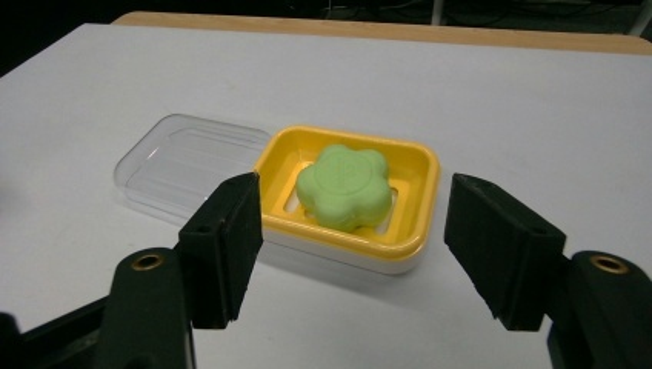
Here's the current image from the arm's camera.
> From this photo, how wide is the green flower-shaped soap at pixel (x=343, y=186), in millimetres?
62 millimetres
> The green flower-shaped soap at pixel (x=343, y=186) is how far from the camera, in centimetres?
21.1 centimetres
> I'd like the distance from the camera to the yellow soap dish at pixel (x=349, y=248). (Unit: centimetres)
20.1 centimetres
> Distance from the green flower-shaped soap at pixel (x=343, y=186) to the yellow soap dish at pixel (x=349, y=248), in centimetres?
3.8 centimetres
